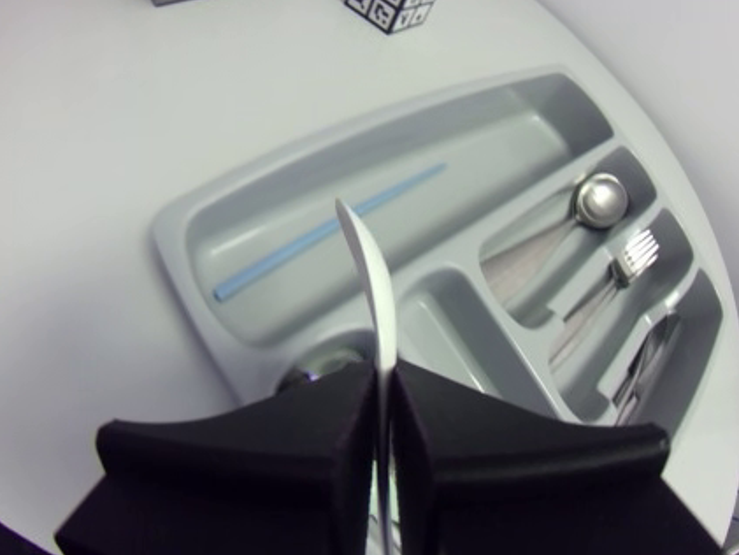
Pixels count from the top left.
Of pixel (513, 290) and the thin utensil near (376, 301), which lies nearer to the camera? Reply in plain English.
Between pixel (513, 290) and the thin utensil near (376, 301), the one more in the foreground is the thin utensil near (376, 301).
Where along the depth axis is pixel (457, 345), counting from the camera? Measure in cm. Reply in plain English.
The estimated depth of pixel (457, 345) from the camera is 21.1 cm.
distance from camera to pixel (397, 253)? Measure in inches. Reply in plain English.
Pixel (397, 253) lies at roughly 9.3 in from the camera.
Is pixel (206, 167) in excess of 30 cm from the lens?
No
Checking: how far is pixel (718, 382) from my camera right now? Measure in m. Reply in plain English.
Pixel (718, 382) appears at a camera distance of 0.311 m.
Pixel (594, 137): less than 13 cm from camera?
No
